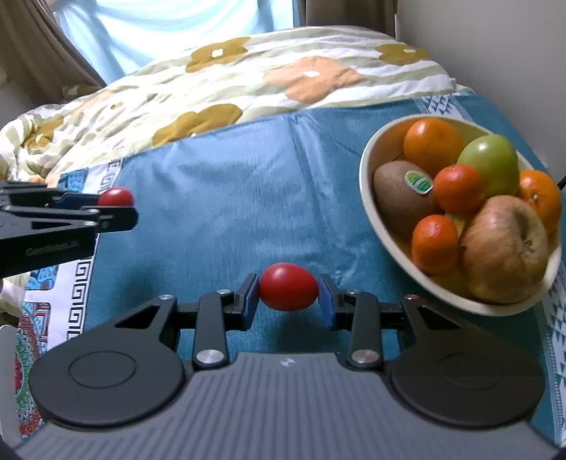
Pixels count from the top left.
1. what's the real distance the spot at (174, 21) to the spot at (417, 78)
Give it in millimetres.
That's roughly 1252 millimetres.
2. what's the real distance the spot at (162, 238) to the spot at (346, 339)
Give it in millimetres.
That's roughly 175 millimetres.
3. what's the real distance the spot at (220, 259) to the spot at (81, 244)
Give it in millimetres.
That's roughly 111 millimetres.
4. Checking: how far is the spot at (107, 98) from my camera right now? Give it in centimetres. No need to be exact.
Looks like 82 centimetres.
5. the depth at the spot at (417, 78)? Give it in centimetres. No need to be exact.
It's 64 centimetres away.
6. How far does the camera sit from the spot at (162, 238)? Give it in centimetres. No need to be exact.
It's 22 centimetres away.
